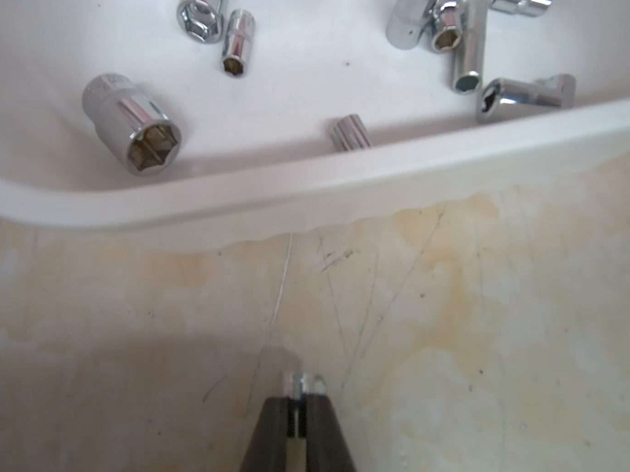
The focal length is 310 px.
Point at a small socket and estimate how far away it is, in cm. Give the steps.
Position in the image: (242, 24)
Opposite edges: (233, 76), (244, 10)
Size in pixels = sqrt((244 - 233)^2 + (76 - 10)^2) = 67 px
Real size: about 2.9 cm
Depth = focal length * real size / size in pixels = 310 * 2.9 / 67 = 13.4 cm
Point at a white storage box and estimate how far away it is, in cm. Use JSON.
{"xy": [249, 188], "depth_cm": 5.5}
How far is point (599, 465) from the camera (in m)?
0.106
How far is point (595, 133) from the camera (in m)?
0.064
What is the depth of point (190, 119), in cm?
13.1
